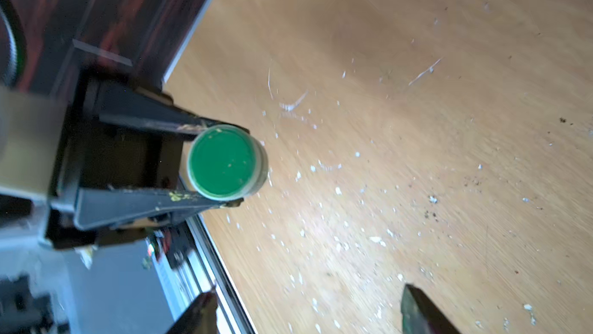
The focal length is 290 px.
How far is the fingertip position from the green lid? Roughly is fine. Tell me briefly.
That's about 7 cm.
